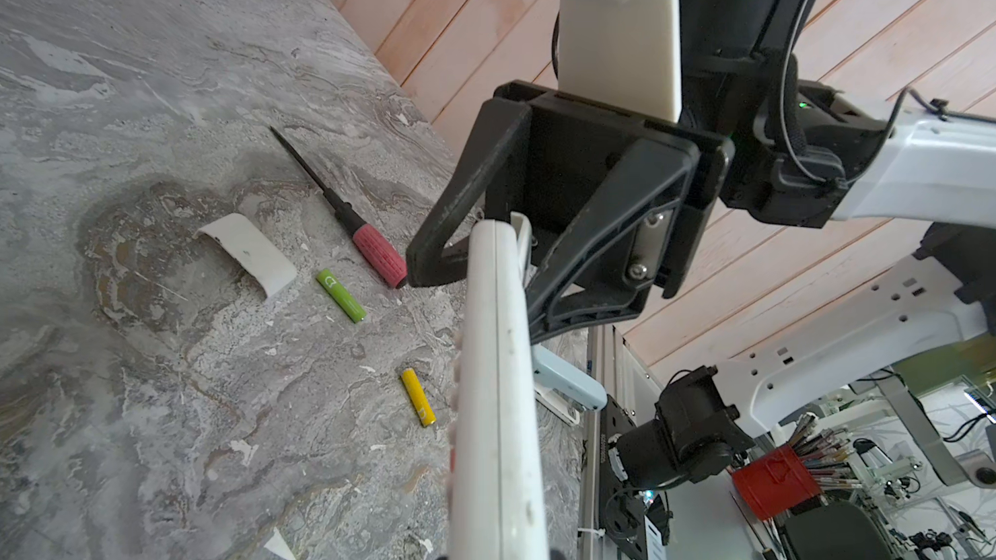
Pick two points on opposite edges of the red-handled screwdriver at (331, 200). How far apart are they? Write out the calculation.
Physical span ≈ 15.8 cm
Edges: (273, 135), (404, 281)
Apparent span = sqrt((404 - 273)^2 + (281 - 135)^2) = 196 px
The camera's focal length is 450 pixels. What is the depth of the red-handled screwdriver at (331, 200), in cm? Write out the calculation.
Depth = focal length * physical span / apparent span = 450 * 15.8 / 196 = 36.3 cm
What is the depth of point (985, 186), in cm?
28.7
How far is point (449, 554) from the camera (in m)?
0.070
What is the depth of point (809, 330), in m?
0.421
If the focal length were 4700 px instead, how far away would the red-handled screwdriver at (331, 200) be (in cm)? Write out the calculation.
Depth = focal length * physical span / apparent span = 4700 * 15.8 / 196 = 378.9 cm
